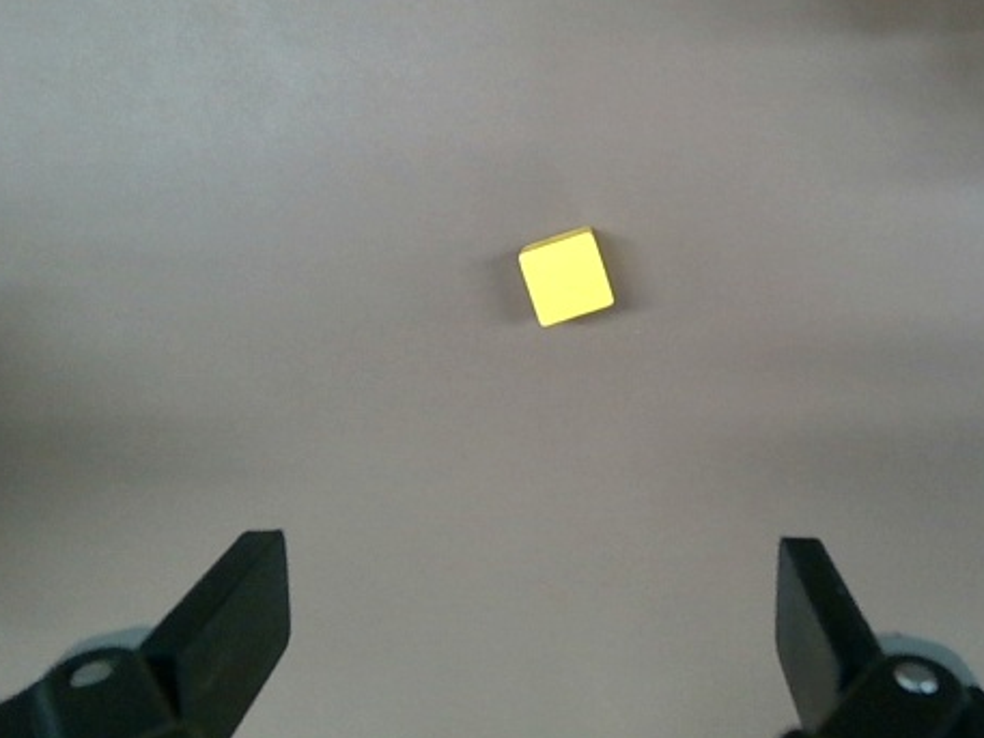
- Current distance from fingertips to the yellow block at (563, 267), in cm?
- 36.7cm
